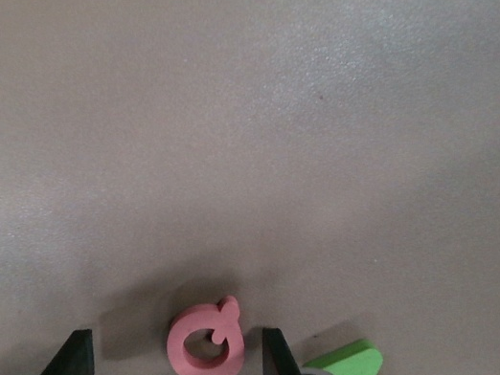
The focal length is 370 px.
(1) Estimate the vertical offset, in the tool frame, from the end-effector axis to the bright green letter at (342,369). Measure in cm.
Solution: Offset is 0.4 cm down.
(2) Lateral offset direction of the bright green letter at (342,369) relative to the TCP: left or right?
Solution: The bright green letter at (342,369)? right.
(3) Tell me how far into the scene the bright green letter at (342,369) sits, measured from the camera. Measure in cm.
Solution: Close to 14.9 cm.
